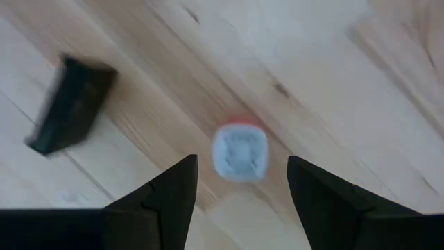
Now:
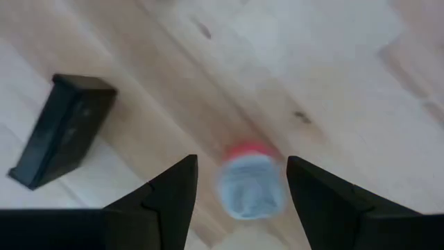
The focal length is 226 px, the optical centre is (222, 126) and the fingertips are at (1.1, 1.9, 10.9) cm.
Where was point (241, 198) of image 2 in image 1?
[231, 163]
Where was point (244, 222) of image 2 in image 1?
[234, 185]
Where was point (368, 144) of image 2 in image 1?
[342, 113]
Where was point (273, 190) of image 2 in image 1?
[259, 157]
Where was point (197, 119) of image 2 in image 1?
[191, 97]
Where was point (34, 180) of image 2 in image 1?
[46, 148]
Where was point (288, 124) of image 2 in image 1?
[271, 98]
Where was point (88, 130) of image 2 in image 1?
[93, 107]
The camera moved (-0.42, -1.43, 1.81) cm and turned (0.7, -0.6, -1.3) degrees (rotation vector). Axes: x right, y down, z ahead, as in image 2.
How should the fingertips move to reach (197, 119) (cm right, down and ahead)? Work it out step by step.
In image 1: (191, 97)
Lens distortion: small
Corrected for the turn = (191, 97) rotated by (-0.7, 0.6, 1.3) degrees = (194, 99)
Shift in y = 99 − 119 = -20 px
Pixels from centre = 99 − 126 = -27 px
Depth = (focal length × move down − pixels from centre × move ahead) / shift = (226 × (-1.43) − (-27) × 1.81) / (-20) = (-323.18 − (-48.87)) / (-20) = -274.31 / (-20) = 13.7 cm
Right of the camera = (x − centre x) × depth / focal length = (197 − 222) × 13.7 / 226 = -1.5 cm
Down from the camera = (y − centre y) × depth / focal length = (119 − 126) × 13.7 / 226 = -0.4 cm
From the fingertips = (right, down, depth) − fingertips = (-1.5, -0.4, 13.7) − (1.1, 1.9, 10.9) = (-2.6, -2.3, 2.8) cm
Between the fingers? no
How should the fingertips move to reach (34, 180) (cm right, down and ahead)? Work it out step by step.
In image 1: (46, 148)
Lens distortion: small
Corrected for the turn = (46, 148) rotated by (-0.7, 0.6, 1.3) degrees = (49, 147)
Shift in y = 147 − 180 = -33 px
Pixels from centre = 147 − 126 = 21 px
Depth = (focal length × move down − pixels from centre × move ahead) / shift = (226 × (-1.43) − 21 × 1.81) / (-33) = (-323.18 − 38.01) / (-33) = -361.19 / (-33) = 10.9 cm
Right of the camera = (x − centre x) × depth / focal length = (34 − 222) × 10.9 / 226 = -9.1 cm
Down from the camera = (y − centre y) × depth / focal length = (180 − 126) × 10.9 / 226 = 2.6 cm
From the fingertips = (right, down, depth) − fingertips = (-9.1, 2.6, 10.9) − (1.1, 1.9, 10.9) = (-10.2, 0.7, 0.0) cm
Between the fingers? no
